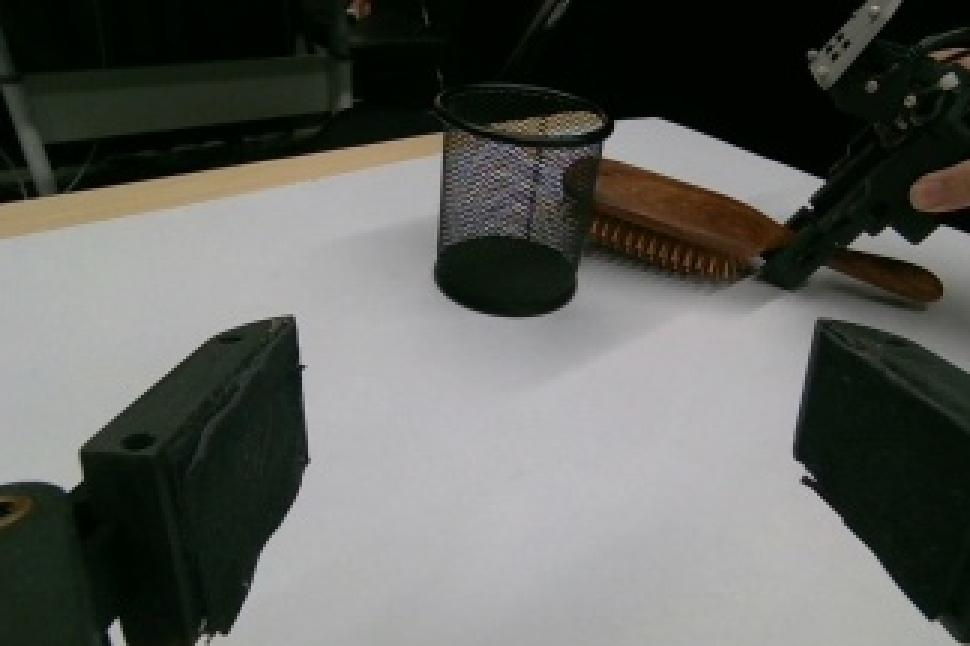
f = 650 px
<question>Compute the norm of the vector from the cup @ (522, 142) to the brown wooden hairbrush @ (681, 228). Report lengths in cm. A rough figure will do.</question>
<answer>14</answer>
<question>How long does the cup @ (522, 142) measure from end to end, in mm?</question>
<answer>128</answer>
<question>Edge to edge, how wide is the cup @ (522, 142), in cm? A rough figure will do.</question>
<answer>8</answer>
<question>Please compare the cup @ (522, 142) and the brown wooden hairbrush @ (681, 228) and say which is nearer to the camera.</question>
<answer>cup</answer>
